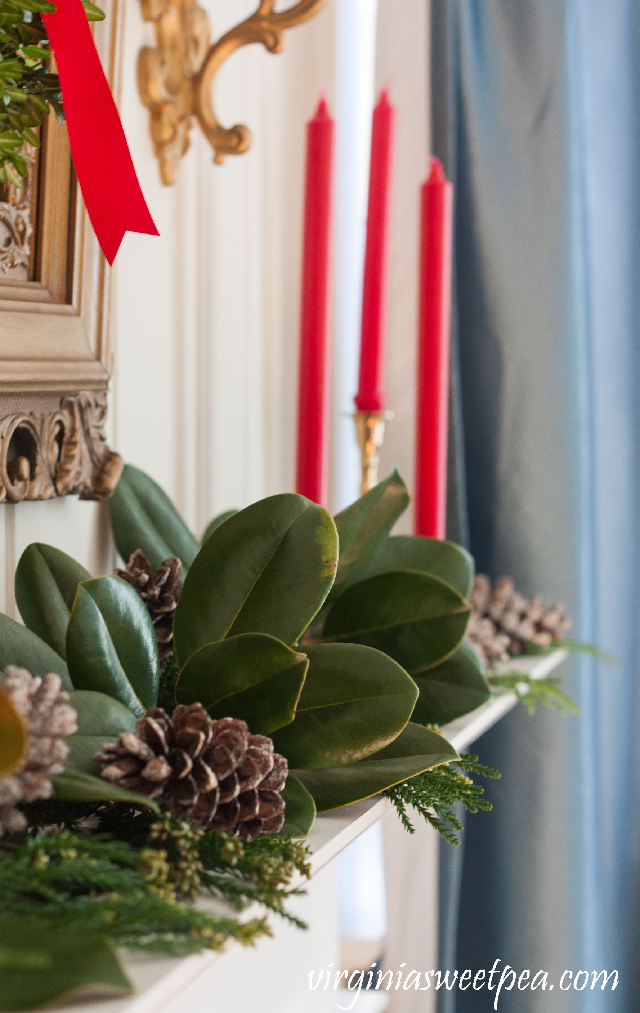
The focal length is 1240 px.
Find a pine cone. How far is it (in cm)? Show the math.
Location: (202, 770)
Opposite edges: (105, 744), (283, 802)
Size in the image = √((283 - 105)² + (802 - 744)²) = 187 px
True size ≈ 7.0 cm
Distance = focal length · true size / size in the image = 1240 · 7.0 / 187 = 46.4 cm
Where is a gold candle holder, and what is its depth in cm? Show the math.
Location: (371, 444)
Opposite edges: (367, 491), (373, 411)
Size in the image = √((373 - 367)² + (491 - 411)²) = 80 px
True size ≈ 5.4 cm
Distance = focal length · true size / size in the image = 1240 · 5.4 / 80 = 83.7 cm
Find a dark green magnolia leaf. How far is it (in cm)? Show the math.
Location: (258, 574)
Opposite edges: (175, 643), (329, 516)
Size in the image = √((329 - 175)² + (643 - 516)²) = 200 px
True size ≈ 8.4 cm
Distance = focal length · true size / size in the image = 1240 · 8.4 / 200 = 52.1 cm
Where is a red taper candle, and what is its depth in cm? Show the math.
Location: (317, 310)
Opposite edges: (314, 501), (320, 97)
Size in the image = √((320 - 314)² + (501 - 97)²) = 404 px
True size ≈ 25.9 cm
Distance = focal length · true size / size in the image = 1240 · 25.9 / 404 = 79.5 cm
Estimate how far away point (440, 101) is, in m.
1.05
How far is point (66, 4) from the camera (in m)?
0.53
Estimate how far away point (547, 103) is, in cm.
104.3
